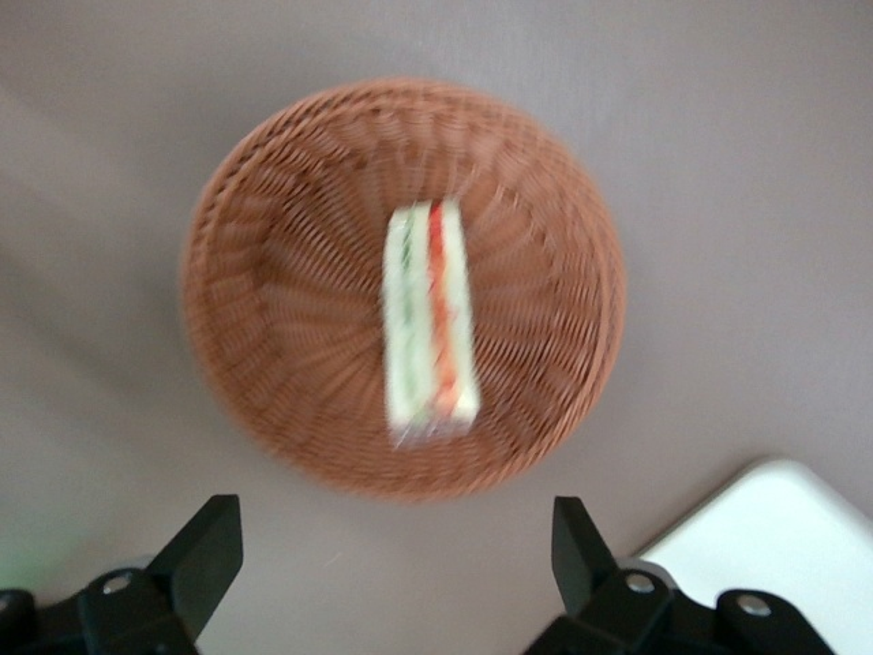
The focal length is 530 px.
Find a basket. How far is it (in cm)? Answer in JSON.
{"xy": [273, 273], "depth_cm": 38.8}
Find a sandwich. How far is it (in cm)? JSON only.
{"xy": [430, 329], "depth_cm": 31.1}
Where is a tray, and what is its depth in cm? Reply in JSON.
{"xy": [776, 546], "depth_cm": 47.7}
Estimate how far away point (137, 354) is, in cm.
42.7
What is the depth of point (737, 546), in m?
0.478
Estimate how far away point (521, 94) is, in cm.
34.7
